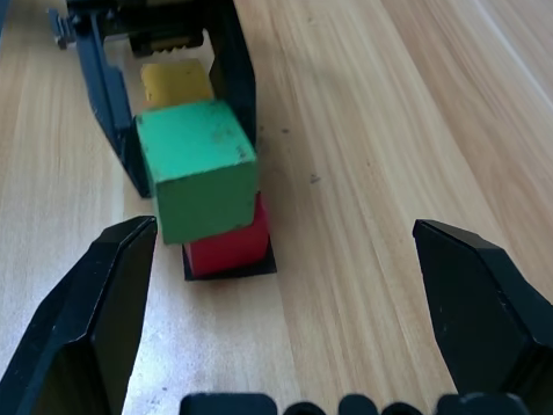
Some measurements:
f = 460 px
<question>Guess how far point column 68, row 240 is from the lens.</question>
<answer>23.5 centimetres</answer>
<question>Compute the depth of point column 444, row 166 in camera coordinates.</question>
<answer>29.2 centimetres</answer>
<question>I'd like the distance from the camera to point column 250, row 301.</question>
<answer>22.6 centimetres</answer>
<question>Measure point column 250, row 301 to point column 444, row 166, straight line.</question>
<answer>15.3 centimetres</answer>
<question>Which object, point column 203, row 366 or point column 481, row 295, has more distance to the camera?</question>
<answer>point column 203, row 366</answer>
